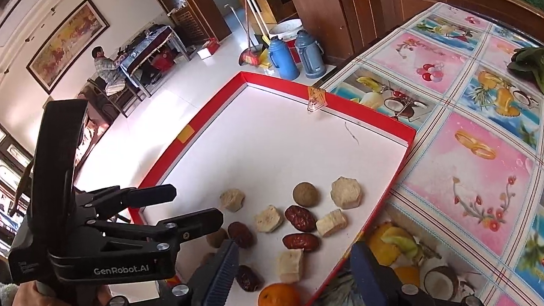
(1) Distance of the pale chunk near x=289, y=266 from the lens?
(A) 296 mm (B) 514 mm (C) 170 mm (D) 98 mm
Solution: C
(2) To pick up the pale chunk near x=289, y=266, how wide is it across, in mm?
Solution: 21 mm
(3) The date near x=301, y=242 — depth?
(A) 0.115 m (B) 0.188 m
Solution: B
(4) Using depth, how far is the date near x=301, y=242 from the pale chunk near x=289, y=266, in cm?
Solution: 2.5 cm
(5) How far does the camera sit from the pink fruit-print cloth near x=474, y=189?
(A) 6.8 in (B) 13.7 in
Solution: A
